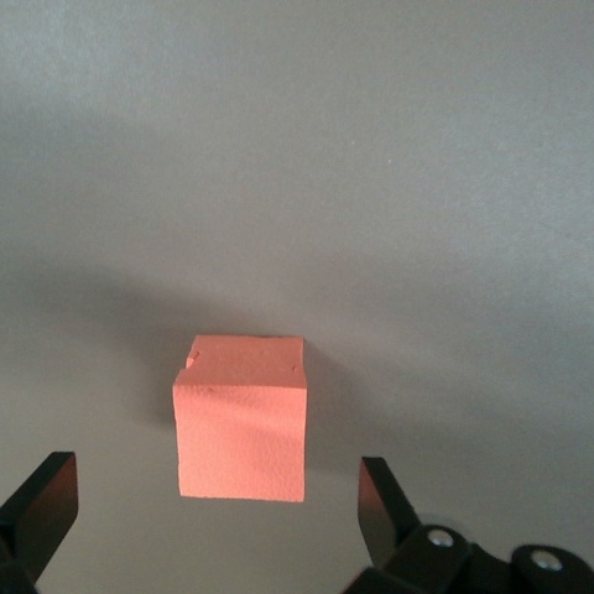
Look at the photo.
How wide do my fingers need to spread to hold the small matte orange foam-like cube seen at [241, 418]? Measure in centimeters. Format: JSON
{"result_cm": 6}

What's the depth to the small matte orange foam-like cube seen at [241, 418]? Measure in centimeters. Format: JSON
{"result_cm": 21}

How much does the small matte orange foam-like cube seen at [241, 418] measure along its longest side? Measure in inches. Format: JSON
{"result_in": 3}

